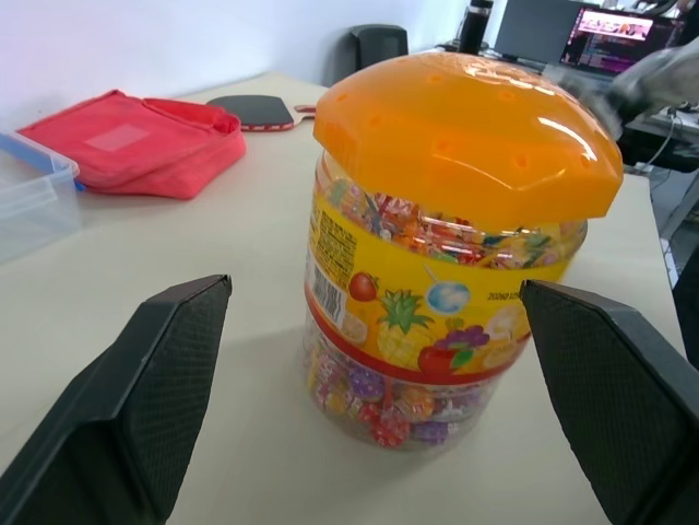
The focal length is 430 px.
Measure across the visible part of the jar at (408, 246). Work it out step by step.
Real size ≈ 19.2 cm
Edges: (315, 402), (515, 69)
Size in pixels = √((515 - 315)² + (402 - 69)²) = 388 px
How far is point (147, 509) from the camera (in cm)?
6.4
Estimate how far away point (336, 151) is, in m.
0.154
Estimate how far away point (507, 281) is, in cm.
15.1
